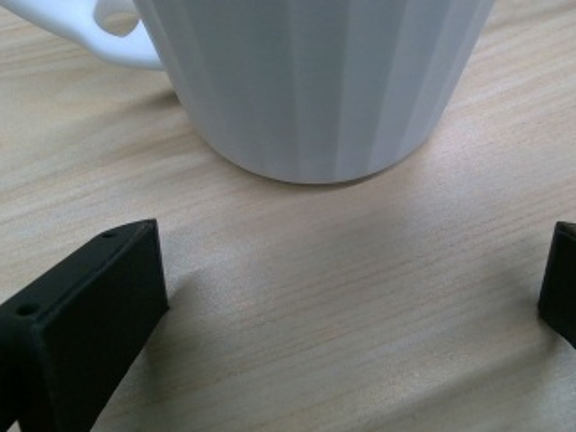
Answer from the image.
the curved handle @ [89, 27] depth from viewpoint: 0.105 m
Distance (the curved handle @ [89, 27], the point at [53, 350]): 0.084 m
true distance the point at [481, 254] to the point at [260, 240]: 0.060 m
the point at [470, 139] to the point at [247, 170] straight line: 0.069 m
